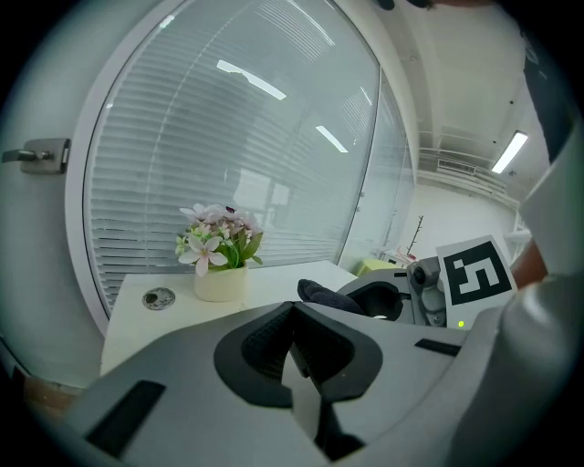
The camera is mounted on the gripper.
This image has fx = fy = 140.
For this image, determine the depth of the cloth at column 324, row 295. It's 5.4 in away.
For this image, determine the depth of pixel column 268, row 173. It's 15.2 in away.
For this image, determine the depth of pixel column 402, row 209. It's 72.7 in away.
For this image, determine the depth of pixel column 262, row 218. It's 16.6 in away.
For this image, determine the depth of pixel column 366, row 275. It's 6.6 in away.
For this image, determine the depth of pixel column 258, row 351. It's 2.4 in away.
